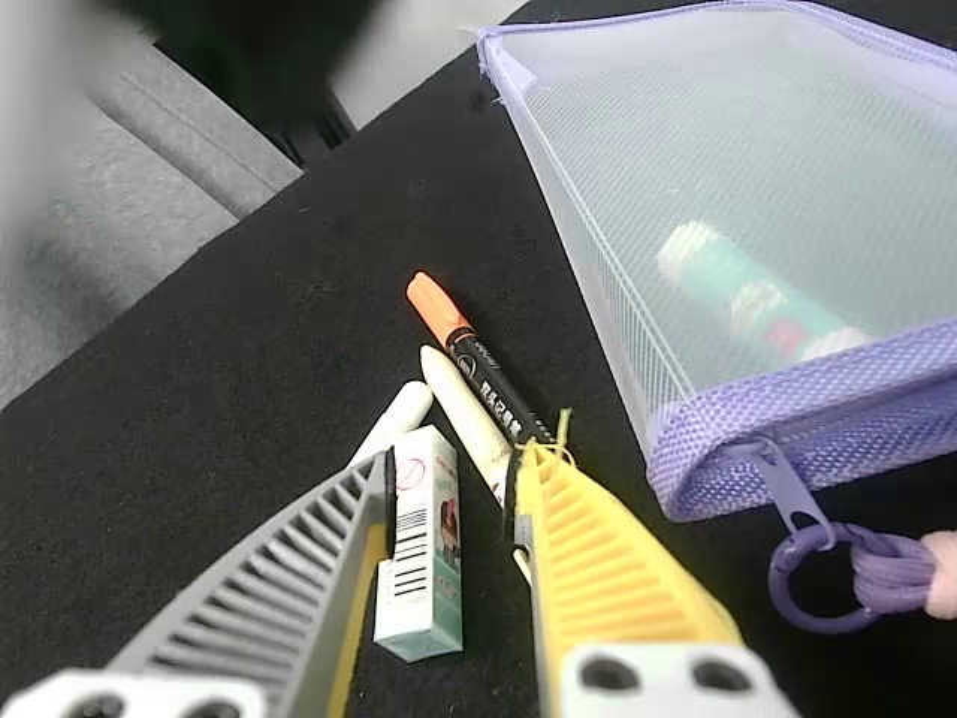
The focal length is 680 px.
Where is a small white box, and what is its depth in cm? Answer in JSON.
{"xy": [417, 569], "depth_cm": 16.9}
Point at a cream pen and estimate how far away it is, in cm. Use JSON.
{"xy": [459, 407], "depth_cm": 20.7}
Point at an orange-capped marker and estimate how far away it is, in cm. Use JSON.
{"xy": [479, 368], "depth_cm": 20.9}
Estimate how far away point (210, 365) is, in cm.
31.4
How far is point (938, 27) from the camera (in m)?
0.246
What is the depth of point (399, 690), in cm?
16.8
